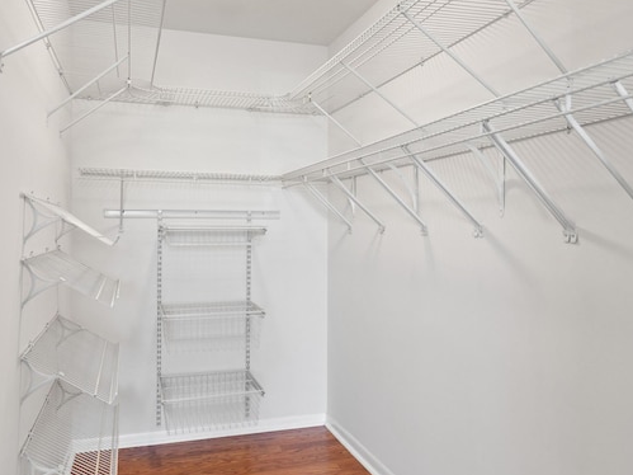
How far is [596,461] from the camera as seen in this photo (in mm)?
1523

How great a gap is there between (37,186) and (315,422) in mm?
2397

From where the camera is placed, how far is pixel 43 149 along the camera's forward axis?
6.81ft

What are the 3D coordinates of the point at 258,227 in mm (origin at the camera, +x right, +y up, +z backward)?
(-375, 60, -3370)

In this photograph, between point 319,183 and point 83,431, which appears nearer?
point 83,431

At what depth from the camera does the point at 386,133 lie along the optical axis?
2.80 m

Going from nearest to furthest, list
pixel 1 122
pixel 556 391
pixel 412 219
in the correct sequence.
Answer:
pixel 1 122 → pixel 556 391 → pixel 412 219

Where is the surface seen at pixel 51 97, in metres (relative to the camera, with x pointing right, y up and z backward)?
(-1.11, 0.59, -2.20)

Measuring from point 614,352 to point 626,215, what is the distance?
383 millimetres

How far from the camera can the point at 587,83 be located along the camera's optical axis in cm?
126

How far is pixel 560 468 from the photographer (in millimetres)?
1649

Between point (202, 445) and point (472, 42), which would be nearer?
point (472, 42)

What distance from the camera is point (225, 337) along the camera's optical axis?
3.38 meters

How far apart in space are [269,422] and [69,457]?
5.70ft

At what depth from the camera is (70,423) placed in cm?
219

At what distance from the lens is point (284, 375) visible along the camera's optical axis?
351cm

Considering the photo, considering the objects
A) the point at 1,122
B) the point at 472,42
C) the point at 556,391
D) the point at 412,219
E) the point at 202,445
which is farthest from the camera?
the point at 202,445

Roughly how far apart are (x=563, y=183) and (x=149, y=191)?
94.7 inches

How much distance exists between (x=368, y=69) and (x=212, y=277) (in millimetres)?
1584

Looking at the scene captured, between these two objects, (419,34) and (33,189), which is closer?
(33,189)

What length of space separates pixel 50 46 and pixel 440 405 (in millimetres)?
2157

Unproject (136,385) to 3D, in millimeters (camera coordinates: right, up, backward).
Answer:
(-1106, -908, -3190)

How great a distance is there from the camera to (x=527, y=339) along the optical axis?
1803 mm
